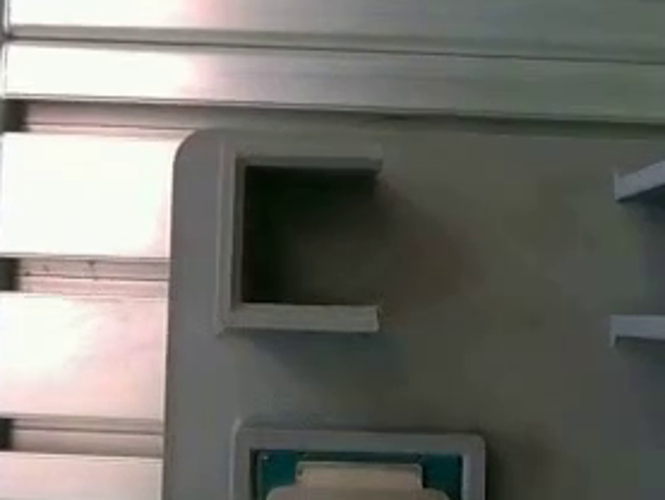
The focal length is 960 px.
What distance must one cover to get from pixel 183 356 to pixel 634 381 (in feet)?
0.359

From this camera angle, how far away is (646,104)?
0.799ft

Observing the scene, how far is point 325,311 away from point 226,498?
64mm

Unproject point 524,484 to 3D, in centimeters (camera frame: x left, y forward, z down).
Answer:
(-4.6, 23.1, 5.7)

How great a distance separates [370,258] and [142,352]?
0.061 m

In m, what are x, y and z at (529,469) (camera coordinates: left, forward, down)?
(-0.047, 0.231, 0.053)

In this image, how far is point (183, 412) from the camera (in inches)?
8.96

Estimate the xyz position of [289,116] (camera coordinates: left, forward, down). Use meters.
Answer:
(0.011, 0.241, -0.033)

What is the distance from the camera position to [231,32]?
0.242 meters

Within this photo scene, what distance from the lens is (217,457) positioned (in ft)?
0.746

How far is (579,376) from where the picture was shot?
233 millimetres

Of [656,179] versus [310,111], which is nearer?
[656,179]

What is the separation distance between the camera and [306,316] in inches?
7.55

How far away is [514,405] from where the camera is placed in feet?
0.760

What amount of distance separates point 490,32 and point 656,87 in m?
0.044

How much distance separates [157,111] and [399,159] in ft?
0.204

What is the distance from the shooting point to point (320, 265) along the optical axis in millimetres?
231

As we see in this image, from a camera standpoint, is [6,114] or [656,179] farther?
[6,114]

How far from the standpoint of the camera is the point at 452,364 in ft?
0.759

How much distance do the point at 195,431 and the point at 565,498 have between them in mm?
91

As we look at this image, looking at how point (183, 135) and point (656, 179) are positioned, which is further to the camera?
point (183, 135)
